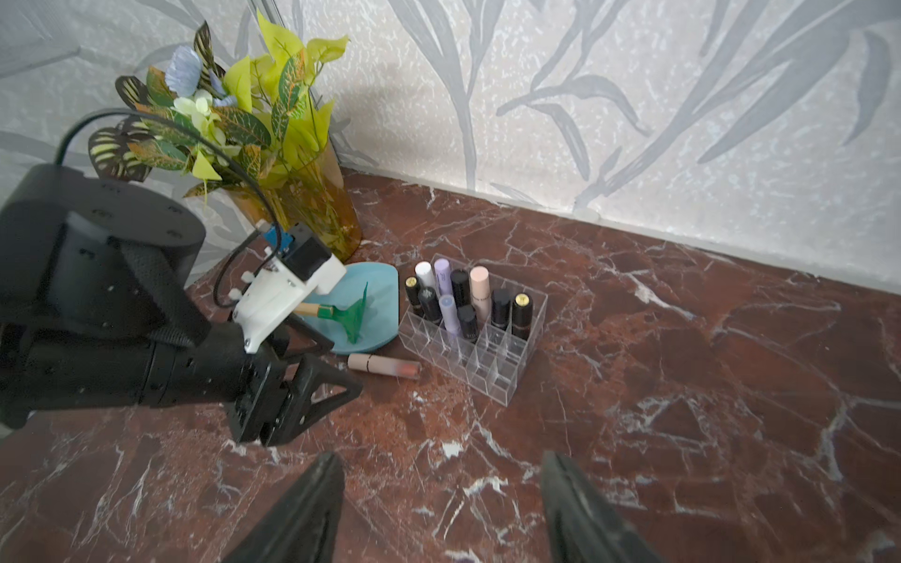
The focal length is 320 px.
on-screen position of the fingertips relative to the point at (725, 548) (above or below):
above
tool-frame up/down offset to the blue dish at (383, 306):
14.4 cm down
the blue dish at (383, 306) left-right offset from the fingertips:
8.5 cm left
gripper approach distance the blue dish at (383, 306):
33.3 cm
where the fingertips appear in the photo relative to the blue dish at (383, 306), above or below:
below
